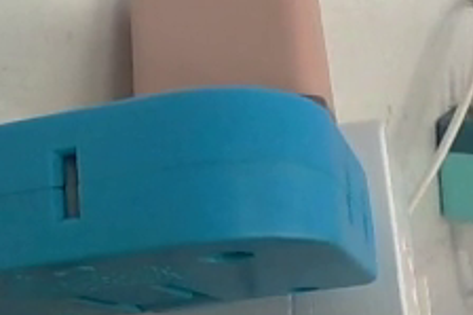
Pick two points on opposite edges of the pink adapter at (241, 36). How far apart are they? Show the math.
True span: about 4.2 cm
Opposite edges: (132, 39), (324, 34)
Span in the image = sqrt((324 - 132)^2 + (39 - 34)^2) = 192 px
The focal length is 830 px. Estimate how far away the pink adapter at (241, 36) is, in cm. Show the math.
Distance = focal length * true span / span in the image = 830 * 4.2 / 192 = 18.2 cm
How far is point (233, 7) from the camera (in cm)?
17.6
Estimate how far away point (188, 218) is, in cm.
9.0
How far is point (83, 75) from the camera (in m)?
0.180
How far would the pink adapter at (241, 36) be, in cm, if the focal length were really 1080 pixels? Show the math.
Distance = focal length * true span / span in the image = 1080 * 4.2 / 192 = 23.6 cm
